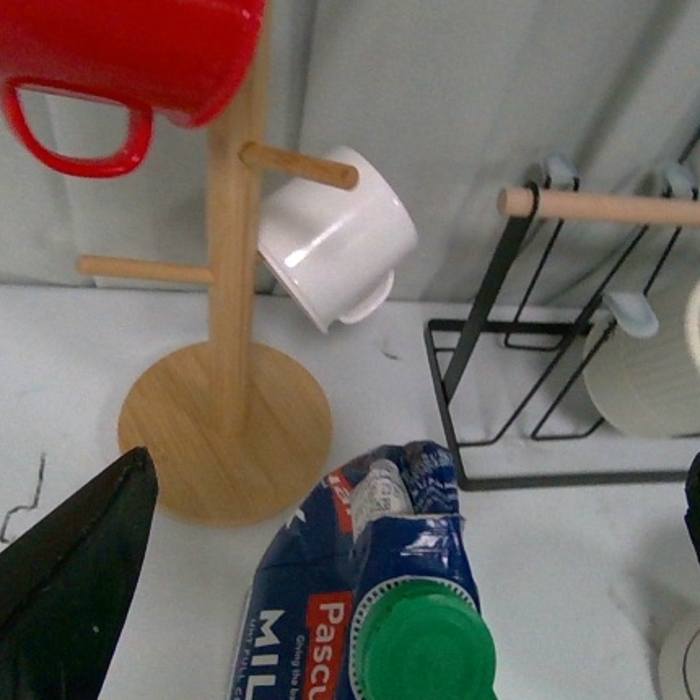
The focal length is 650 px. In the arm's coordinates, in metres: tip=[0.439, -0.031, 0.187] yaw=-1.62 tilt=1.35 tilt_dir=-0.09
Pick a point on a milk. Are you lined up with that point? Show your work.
Milk: pixel (373, 604)
Spot straight below the gripper: (336, 619)
Gap right in the image: about 0.007 m
Gap up in the image: about 0.001 m
Image right, in the arm's axes = (cos(yaw), sin(yaw)) = (cos(-1.62), sin(-1.62)) = (-0.049, -0.999)
Image up, in the arm's axes = (-sin(yaw), cos(yaw)) = (0.999, -0.049)
Move = gap right * image right + gap up * image up = 0.007 * (-0.049, -0.999) + 0.001 * (0.999, -0.049) = (0.001, -0.007) m
New position = tip + move = (0.439, -0.031) + (0.001, -0.007) = (0.440, -0.038) m
Length of the move = sqrt(0.001^2 + (-0.007)^2) = 0.007 m
Lined up (within 0.02 m)? 0.007 < 0.02, so yes
